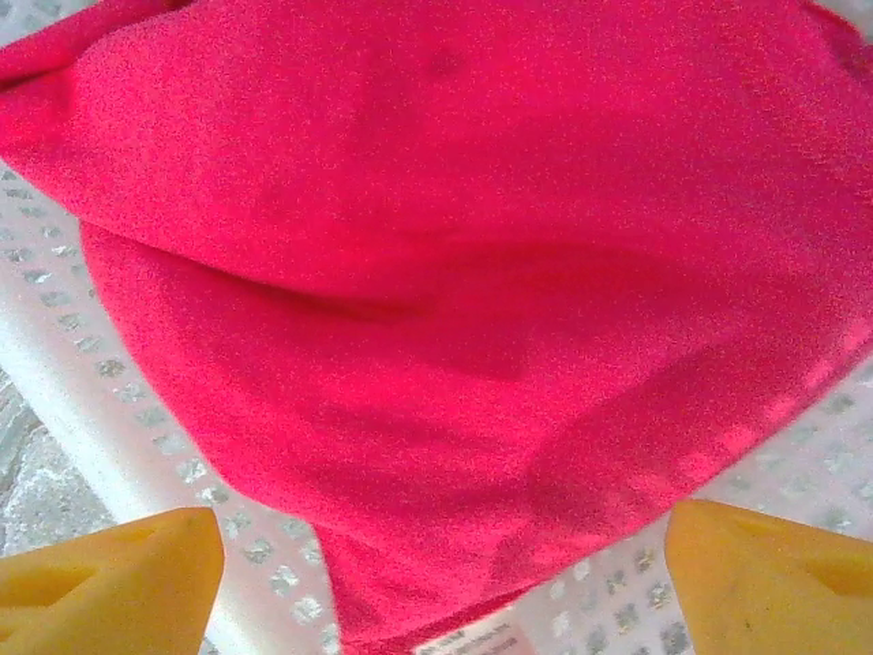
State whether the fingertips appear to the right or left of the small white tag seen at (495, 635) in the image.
Left

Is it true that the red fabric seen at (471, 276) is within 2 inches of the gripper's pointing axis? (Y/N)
Y

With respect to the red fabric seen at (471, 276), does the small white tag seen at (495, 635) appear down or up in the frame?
Down

